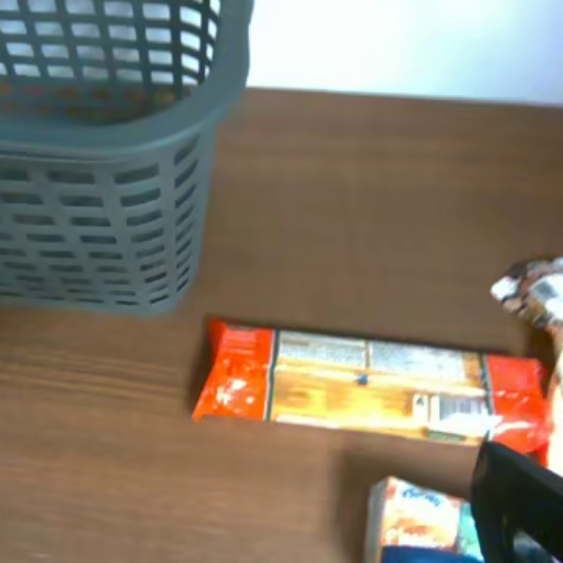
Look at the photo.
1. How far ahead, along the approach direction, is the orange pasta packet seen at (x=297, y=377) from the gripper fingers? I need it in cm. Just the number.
28.8
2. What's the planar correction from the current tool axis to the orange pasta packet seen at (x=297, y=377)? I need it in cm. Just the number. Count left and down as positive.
-6.2, 18.3
